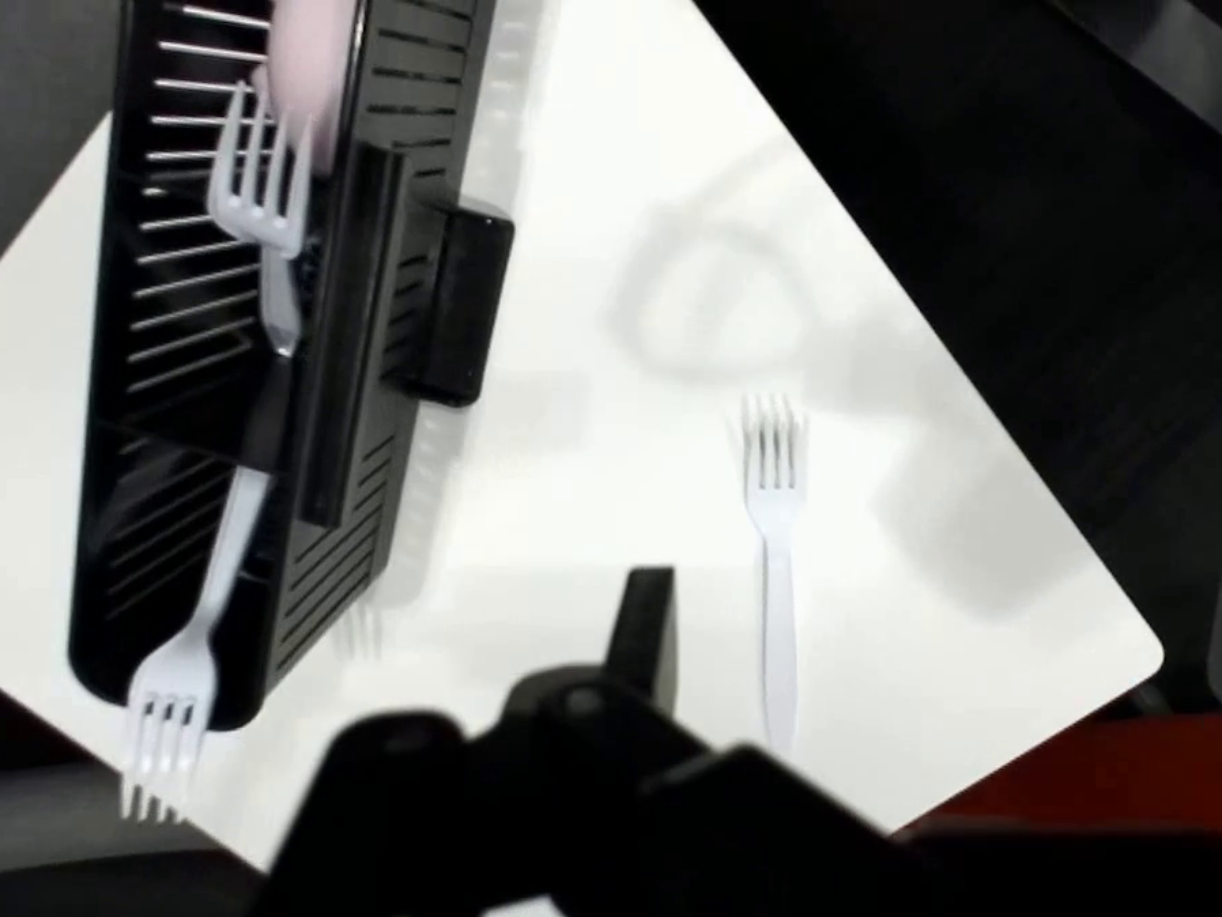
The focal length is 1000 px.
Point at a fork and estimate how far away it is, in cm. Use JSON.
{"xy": [774, 433], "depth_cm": 40.3}
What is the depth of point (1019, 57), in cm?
93.8
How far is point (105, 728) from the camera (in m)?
0.43
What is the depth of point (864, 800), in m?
0.47
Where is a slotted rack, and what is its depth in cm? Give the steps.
Pixel: (193, 385)
Edges: (94, 342), (478, 375)
Size in pixels = sqrt((478 - 94)^2 + (375 - 342)^2) = 385 px
Actual size: about 13.0 cm
Distance = focal length * actual size / size in pixels = 1000 * 13.0 / 385 = 33.8 cm
